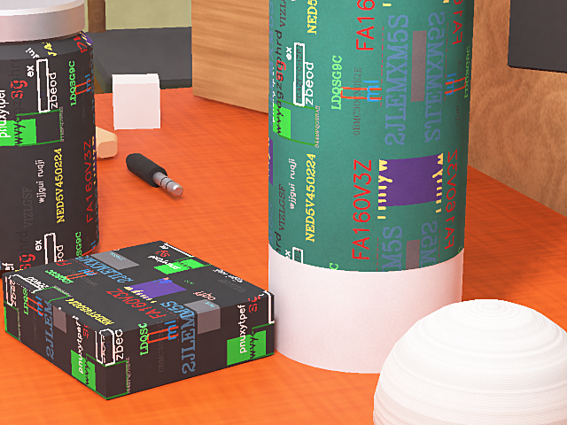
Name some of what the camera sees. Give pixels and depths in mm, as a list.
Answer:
- box (137,317): 532 mm
- block (135,101): 913 mm

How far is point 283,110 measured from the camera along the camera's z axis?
1.767 feet

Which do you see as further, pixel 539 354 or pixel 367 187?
pixel 367 187

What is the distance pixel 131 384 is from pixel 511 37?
7.55 inches

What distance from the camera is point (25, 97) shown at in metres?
0.622

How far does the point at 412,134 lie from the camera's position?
1.724 feet

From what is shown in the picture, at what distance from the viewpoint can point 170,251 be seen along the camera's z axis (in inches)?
23.84

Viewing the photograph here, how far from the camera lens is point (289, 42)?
0.529m

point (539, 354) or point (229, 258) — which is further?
point (229, 258)

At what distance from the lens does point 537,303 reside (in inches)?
24.50

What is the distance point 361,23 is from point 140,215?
25.9 cm

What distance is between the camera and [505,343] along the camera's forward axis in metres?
0.412

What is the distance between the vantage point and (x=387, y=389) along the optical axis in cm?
42.5

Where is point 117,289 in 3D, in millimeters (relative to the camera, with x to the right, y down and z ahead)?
(-63, 29, 560)

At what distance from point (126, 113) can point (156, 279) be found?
356 mm

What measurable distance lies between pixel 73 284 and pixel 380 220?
12.3 centimetres

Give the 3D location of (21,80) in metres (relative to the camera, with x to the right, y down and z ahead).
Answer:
(-0.110, -0.056, 0.620)

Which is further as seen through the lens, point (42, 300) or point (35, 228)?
point (35, 228)
